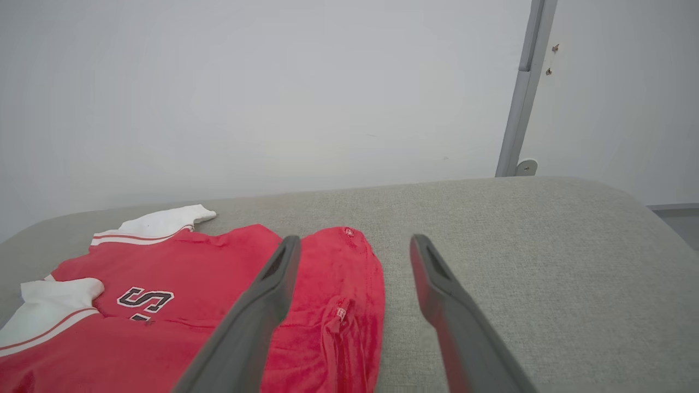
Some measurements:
<question>Which is further off, the pale wall @ 272,97 or point 561,179?</question>
<answer>pale wall @ 272,97</answer>
<question>Please compare point 290,16 and the grey pole @ 521,93 and say which is nearer to the camera.</question>
<answer>point 290,16</answer>
<question>How far into the scene is point 552,27, counting from the camera, in centimeters?</question>
<answer>45.0</answer>
<question>How far is point 450,93 from me, looking through this camera, in centimeters?</question>
<answer>46.7</answer>
